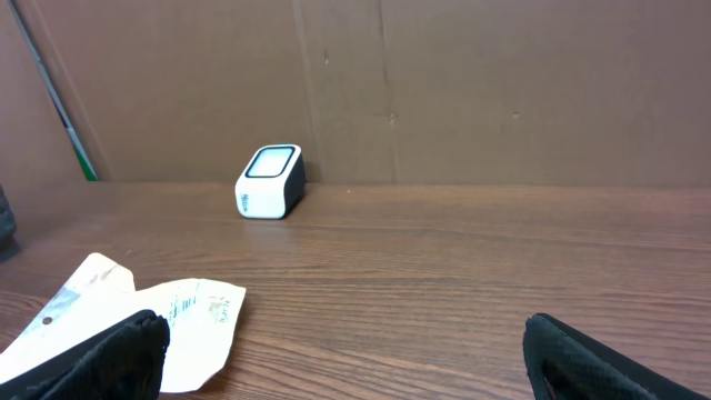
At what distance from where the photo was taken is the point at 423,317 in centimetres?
35.1

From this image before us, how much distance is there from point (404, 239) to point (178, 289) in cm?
27.7

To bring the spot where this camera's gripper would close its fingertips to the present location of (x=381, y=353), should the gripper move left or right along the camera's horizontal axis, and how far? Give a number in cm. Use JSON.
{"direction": "right", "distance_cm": 2.6}

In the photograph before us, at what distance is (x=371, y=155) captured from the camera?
64.9 cm

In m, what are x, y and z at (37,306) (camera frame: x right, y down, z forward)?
(-0.397, 0.135, 0.449)

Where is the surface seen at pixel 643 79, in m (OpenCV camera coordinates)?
(0.383, -0.157, 0.469)

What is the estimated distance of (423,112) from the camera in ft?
1.919

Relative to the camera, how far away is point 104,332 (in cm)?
7.6

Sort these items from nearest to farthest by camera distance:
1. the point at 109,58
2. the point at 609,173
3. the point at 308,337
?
1. the point at 308,337
2. the point at 609,173
3. the point at 109,58

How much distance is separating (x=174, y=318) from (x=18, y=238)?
55.0 centimetres

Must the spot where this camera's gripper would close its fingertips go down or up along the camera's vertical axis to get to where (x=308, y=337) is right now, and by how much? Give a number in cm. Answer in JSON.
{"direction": "down", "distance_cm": 9.9}

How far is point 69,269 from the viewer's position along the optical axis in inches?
20.62

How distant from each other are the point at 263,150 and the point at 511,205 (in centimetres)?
41.8

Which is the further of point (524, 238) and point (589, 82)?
point (589, 82)

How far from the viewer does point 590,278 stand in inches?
14.49

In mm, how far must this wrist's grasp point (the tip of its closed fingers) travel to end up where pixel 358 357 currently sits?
247

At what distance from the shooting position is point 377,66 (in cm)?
57.8

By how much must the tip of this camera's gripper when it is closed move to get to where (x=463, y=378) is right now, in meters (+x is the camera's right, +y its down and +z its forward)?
(0.089, 0.109, 0.191)

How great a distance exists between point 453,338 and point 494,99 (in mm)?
371

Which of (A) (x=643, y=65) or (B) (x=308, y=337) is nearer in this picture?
(B) (x=308, y=337)

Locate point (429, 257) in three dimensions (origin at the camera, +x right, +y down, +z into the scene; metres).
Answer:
(0.094, 0.071, 0.439)

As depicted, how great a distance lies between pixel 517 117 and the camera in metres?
0.540

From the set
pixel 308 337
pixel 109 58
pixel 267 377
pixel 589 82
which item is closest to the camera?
pixel 267 377

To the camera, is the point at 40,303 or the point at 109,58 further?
the point at 109,58

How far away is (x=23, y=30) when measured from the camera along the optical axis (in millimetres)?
830

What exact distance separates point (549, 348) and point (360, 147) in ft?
1.909

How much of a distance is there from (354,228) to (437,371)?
25.9cm
